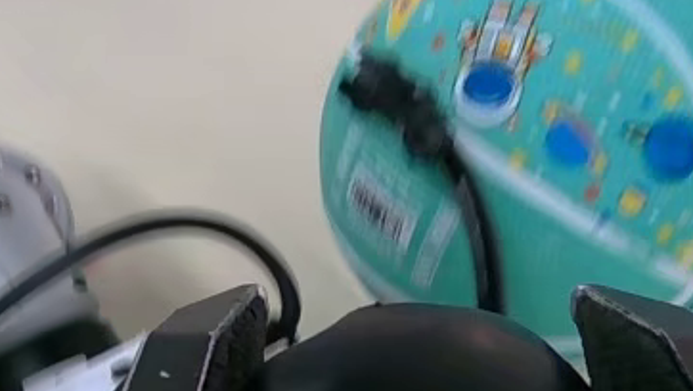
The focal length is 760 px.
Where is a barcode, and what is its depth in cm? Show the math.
Pixel: (374, 204)
Opposite edges: (350, 183), (410, 236)
Size in the image = √((410 − 350)² + (236 − 183)²) = 80 px
Physical size ≈ 3.0 cm
Distance = focal length × physical size ÷ size in the image = 760 × 3.0 ÷ 80 = 28.5 cm
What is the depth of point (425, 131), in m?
0.243
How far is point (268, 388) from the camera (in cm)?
8.3
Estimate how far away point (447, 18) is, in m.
0.257
